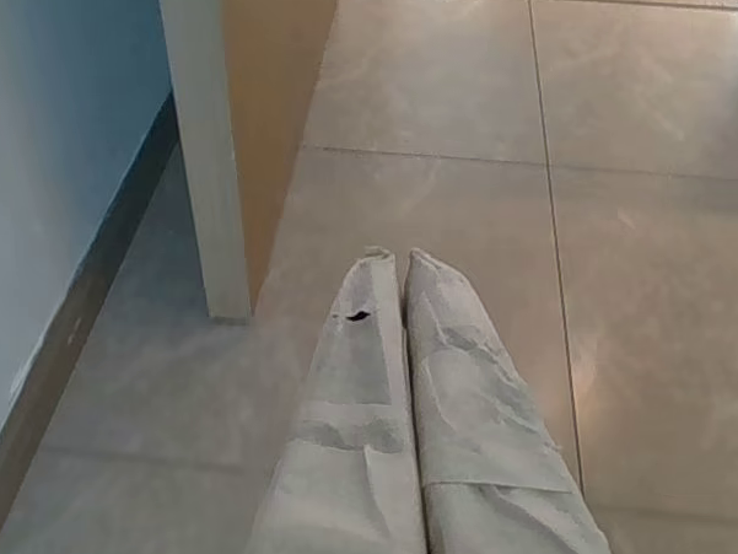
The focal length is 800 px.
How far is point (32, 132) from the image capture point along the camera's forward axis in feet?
2.724

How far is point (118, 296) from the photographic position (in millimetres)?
1037

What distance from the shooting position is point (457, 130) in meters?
1.353

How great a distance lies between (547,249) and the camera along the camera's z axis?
1139 mm

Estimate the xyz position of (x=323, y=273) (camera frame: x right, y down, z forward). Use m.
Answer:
(-0.064, -0.004, 1.085)

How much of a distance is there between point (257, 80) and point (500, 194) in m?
0.464

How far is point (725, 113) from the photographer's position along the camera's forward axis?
56.13 inches

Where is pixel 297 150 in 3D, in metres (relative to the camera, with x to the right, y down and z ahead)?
(-0.116, -0.199, 1.274)

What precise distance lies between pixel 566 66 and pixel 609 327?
670 mm

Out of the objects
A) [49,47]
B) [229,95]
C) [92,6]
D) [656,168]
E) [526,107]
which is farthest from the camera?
[526,107]

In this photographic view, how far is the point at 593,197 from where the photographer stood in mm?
1235

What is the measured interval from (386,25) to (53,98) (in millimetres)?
893

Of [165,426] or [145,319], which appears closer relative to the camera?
[165,426]

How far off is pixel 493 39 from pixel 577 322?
0.756m

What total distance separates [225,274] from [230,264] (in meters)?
0.020

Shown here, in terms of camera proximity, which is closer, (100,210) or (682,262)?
(100,210)

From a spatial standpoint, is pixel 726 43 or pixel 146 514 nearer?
pixel 146 514

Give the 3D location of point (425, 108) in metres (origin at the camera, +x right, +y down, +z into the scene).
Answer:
(0.093, -0.288, 1.402)

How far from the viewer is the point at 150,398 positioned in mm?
917

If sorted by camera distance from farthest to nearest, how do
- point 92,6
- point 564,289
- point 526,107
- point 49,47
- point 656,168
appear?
point 526,107 → point 656,168 → point 564,289 → point 92,6 → point 49,47

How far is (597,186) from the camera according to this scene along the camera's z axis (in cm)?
125.7

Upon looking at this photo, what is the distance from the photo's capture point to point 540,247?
114.3 centimetres

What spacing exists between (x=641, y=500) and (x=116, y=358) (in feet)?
2.044
